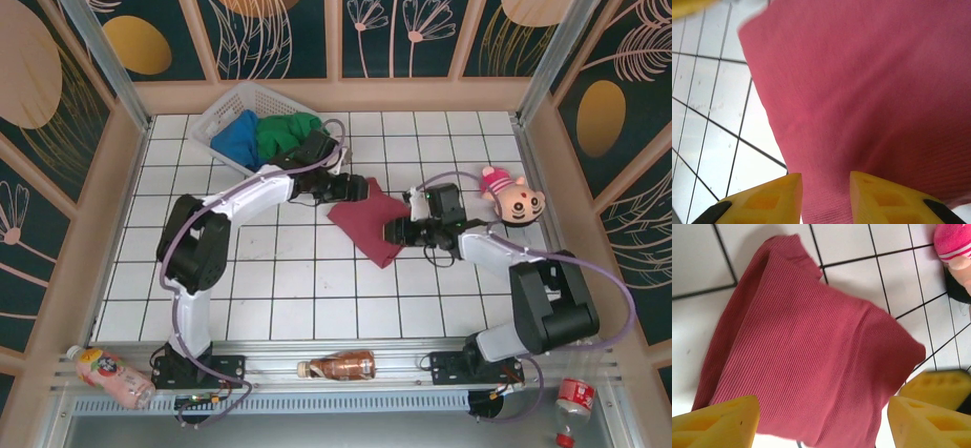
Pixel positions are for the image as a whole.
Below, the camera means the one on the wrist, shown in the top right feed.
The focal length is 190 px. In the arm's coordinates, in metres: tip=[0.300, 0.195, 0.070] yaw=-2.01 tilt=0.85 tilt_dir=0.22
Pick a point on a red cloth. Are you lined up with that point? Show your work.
Red cloth: pixel (882, 84)
Spot straight below the gripper: (861, 171)
Offset right in the image ≈ 0.020 m
Offset up in the image ≈ 0.059 m
Image right, in the arm's axes = (cos(yaw), sin(yaw)) = (cos(-2.01), sin(-2.01)) = (-0.425, -0.905)
Image up, in the arm's axes = (-sin(yaw), cos(yaw)) = (0.905, -0.425)
Move = offset right × image right + offset up × image up = 0.020 × (-0.425, -0.905) + 0.059 × (0.905, -0.425) = (0.045, -0.043) m
Target = tip + move = (0.300, 0.195) + (0.045, -0.043) = (0.345, 0.152) m
Length of the move = √(0.045² + (-0.043)²) = 0.062 m
Lined up (within 0.02 m)? 0.062 ≥ 0.02, so no
